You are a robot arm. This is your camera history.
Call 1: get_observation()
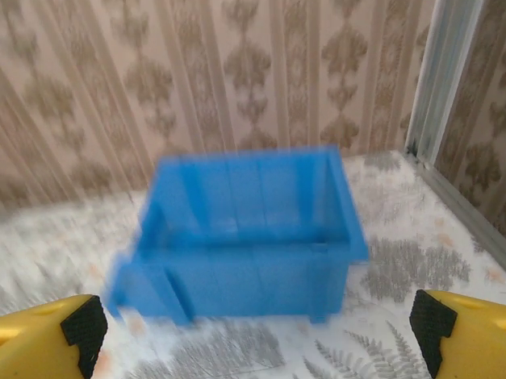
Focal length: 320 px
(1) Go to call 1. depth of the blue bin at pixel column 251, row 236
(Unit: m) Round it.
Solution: approx. 0.41 m
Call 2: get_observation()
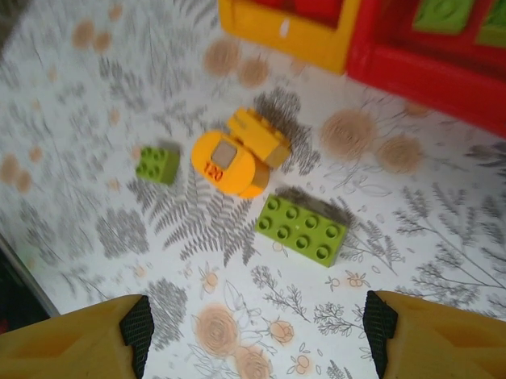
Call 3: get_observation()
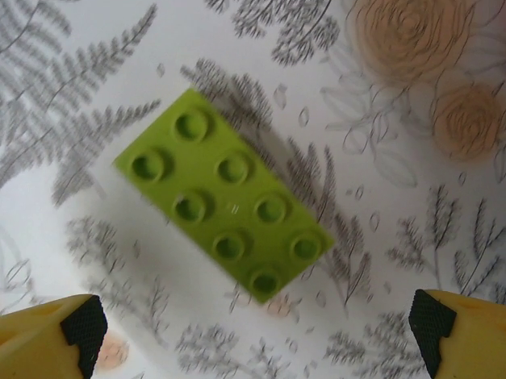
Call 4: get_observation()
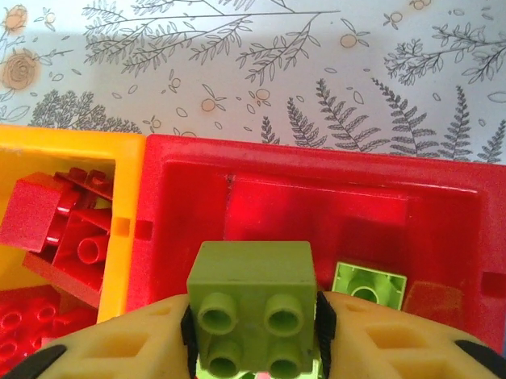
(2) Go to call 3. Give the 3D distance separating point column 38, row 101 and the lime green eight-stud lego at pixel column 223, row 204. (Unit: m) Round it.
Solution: approx. 0.07 m
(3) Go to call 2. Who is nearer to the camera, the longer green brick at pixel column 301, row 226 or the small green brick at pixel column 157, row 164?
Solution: the longer green brick
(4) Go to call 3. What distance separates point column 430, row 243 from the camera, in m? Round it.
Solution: approx. 0.12 m
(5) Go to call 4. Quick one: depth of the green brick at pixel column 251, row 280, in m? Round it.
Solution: approx. 0.08 m
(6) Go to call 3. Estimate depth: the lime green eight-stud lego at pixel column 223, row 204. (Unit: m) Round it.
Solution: approx. 0.09 m
